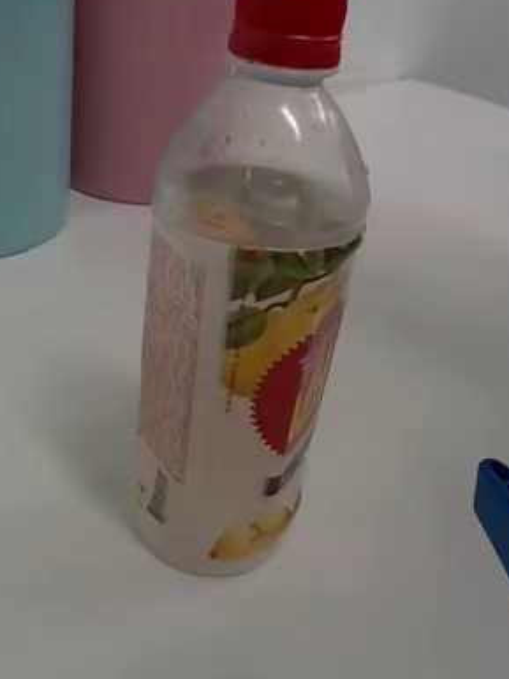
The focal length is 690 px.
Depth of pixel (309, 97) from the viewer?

approximately 18.8 centimetres

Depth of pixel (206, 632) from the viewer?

approximately 25.0 centimetres

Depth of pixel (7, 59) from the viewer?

approximately 37.9 centimetres

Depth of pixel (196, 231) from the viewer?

approximately 19.4 centimetres

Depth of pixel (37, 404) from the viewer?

approximately 33.7 centimetres

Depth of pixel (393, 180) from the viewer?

approximately 65.7 centimetres

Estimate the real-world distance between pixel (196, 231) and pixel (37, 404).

approximately 17.9 centimetres

